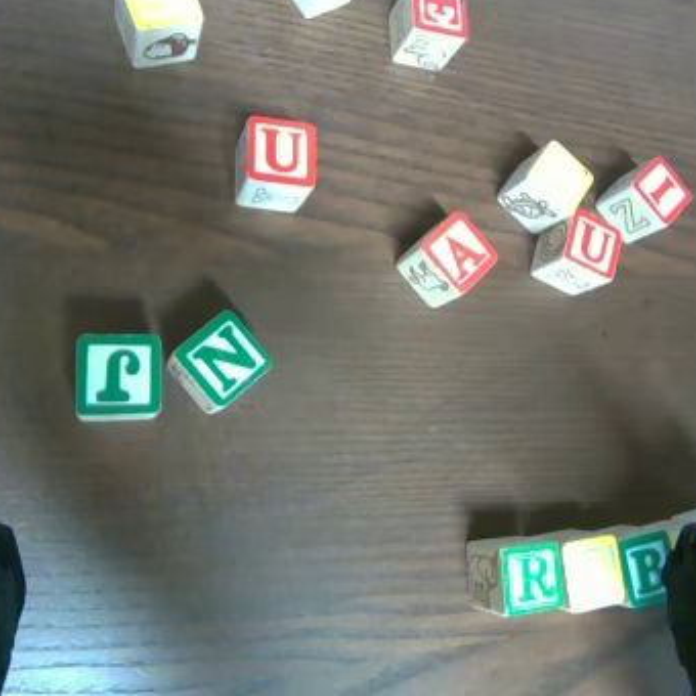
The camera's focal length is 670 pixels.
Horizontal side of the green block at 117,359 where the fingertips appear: right
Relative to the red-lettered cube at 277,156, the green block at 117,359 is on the left in the image.
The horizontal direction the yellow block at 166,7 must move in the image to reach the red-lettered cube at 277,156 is right.
